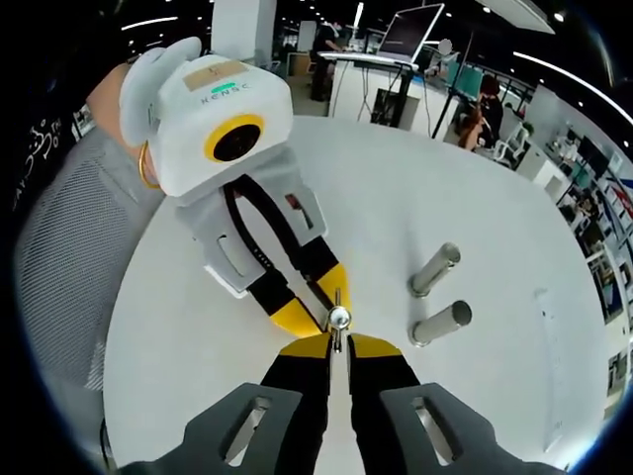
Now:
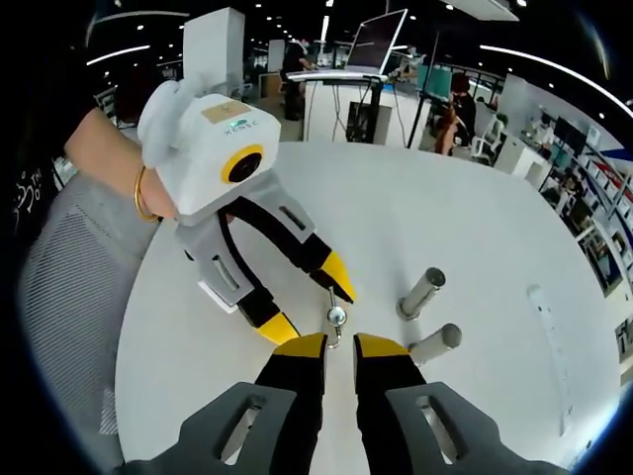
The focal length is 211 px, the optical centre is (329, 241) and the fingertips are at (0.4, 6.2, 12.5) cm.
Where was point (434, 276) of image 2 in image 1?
[450, 252]
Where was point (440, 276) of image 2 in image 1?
[455, 253]
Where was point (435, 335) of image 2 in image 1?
[444, 312]
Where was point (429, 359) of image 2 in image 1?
[435, 338]
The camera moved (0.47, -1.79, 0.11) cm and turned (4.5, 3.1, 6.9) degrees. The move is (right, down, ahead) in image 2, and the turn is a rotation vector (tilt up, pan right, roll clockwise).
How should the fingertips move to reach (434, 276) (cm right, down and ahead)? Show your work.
In image 1: (450, 252)
Lens distortion: too large to triangulate
Estimated depth ≈ 15.1 cm
Right of the camera ≈ 8.4 cm
Down from the camera ≈ 2.8 cm
Offset = (right, down, depth) - fingertips = (8.4, 2.8, 15.1) - (0.4, 6.2, 12.5) = (8.0, -3.4, 2.6) cm
If I closed now, would that point be between the fingertips? no
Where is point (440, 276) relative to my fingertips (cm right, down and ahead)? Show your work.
In image 1: (455, 253)
Lens distortion: too large to triangulate
Estimated depth ≈ 15.0 cm
Right of the camera ≈ 8.9 cm
Down from the camera ≈ 2.8 cm
Offset = (right, down, depth) - fingertips = (8.9, 2.8, 15.0) - (0.4, 6.2, 12.5) = (8.5, -3.4, 2.5) cm
If I closed now, would that point be between the fingertips? no
